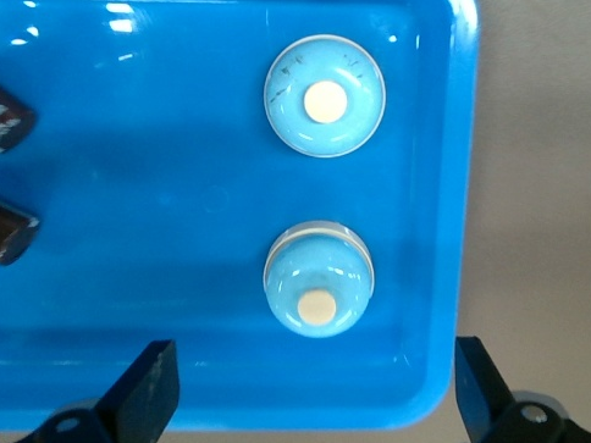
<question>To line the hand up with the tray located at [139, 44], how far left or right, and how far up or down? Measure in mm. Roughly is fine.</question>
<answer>left: 100; up: 119</answer>
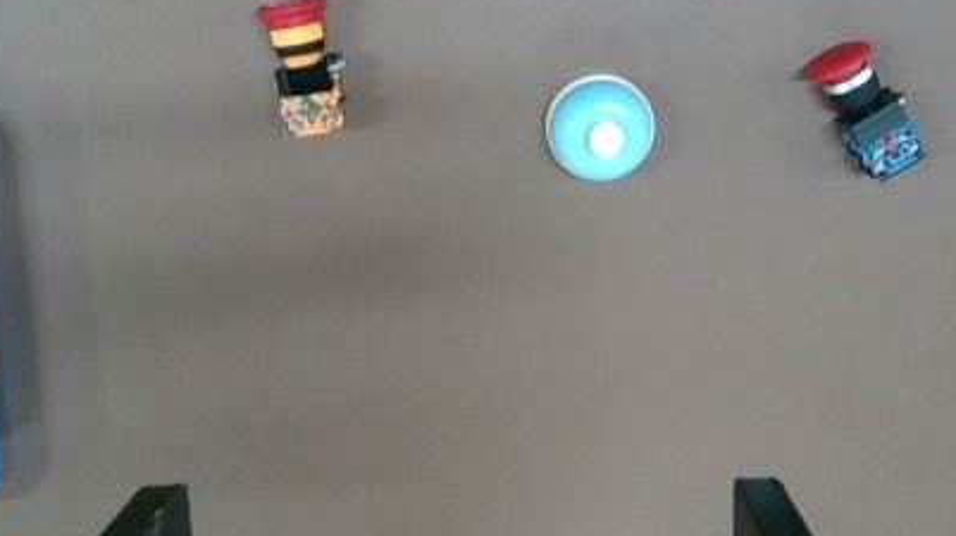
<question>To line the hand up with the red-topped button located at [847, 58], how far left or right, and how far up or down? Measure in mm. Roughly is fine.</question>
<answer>right: 199; up: 77</answer>
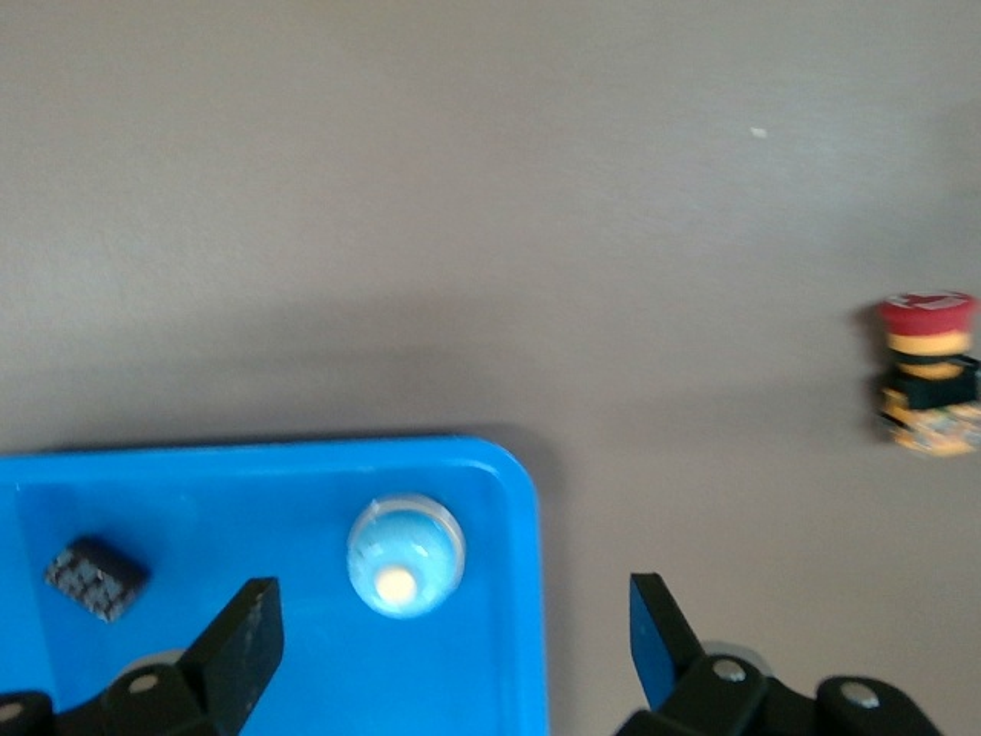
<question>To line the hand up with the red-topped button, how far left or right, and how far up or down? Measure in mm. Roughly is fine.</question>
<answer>right: 214; up: 73</answer>
